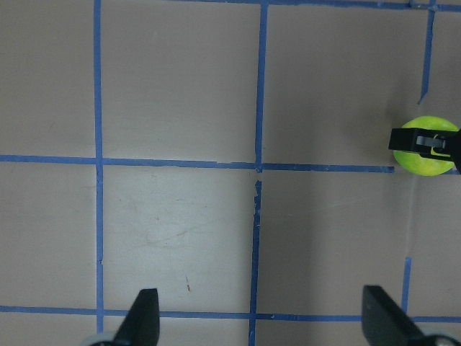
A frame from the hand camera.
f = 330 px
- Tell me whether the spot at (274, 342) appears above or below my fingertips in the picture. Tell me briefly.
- The spot at (274, 342) appears below the fingertips in the picture.
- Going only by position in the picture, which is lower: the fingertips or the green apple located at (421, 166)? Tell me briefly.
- In the picture, the fingertips appear lower than the green apple located at (421, 166).
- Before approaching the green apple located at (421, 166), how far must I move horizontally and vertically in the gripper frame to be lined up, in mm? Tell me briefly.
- You'd move 238 mm to the right and 36 mm up.
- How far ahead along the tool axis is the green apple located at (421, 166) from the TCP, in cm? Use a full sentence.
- Along where the gripper points, the separation between its tips and the green apple located at (421, 166) is 29.4 cm.
